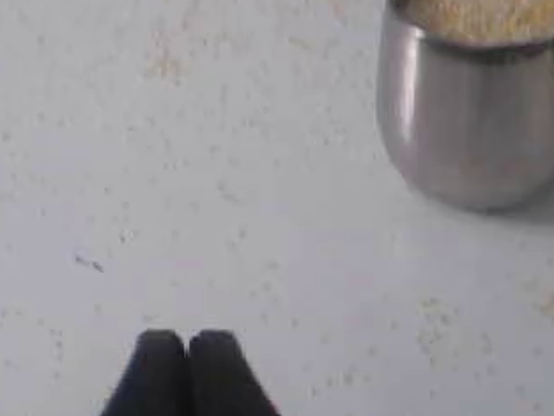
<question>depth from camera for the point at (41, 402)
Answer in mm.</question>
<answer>approximately 279 millimeters</answer>
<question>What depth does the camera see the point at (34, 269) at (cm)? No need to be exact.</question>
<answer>approximately 32 centimeters</answer>
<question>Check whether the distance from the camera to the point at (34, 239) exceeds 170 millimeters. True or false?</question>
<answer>true</answer>
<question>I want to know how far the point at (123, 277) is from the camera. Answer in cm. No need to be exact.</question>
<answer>approximately 32 centimeters</answer>
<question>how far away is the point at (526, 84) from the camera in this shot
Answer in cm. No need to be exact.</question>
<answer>approximately 29 centimeters</answer>
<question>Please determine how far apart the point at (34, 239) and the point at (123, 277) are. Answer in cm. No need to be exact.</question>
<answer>approximately 4 centimeters</answer>
